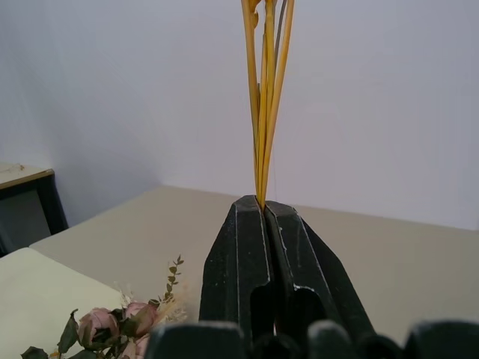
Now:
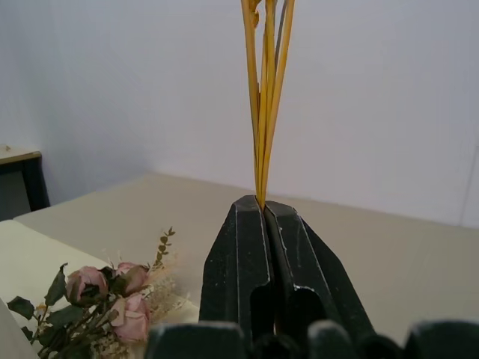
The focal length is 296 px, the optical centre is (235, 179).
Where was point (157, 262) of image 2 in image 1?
[167, 296]
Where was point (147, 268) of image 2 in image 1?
[157, 304]
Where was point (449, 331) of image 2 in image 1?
on the gripper
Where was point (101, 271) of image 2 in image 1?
[111, 313]
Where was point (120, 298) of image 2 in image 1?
[130, 341]
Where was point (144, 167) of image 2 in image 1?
[154, 183]
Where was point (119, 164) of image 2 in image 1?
[129, 180]
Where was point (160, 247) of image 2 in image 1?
[170, 278]
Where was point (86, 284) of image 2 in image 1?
[97, 329]
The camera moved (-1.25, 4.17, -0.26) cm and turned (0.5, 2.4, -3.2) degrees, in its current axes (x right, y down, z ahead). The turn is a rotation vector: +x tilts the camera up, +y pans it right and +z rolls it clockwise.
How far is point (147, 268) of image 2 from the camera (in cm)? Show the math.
In image 1: (157, 304)
Lens distortion: small
Corrected for the turn = (157, 304) rotated by (-0.5, -2.4, 3.2) degrees = (136, 304)
Shift in y = 304 − 268 = 36 px
Pixels from centre = 304 − 179 = 125 px
Depth = (focal length × move down − pixels from centre × move ahead) ÷ shift = (296 × 4.17 − 125 × (-0.26)) ÷ 36 = (1234.32 − (-32.5)) ÷ 36 = 1266.82 ÷ 36 = 35.2 cm
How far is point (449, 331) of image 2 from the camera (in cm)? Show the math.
In image 1: it moves with the camera, so can't triangulate
Estimated depth ≈ 4.6 cm
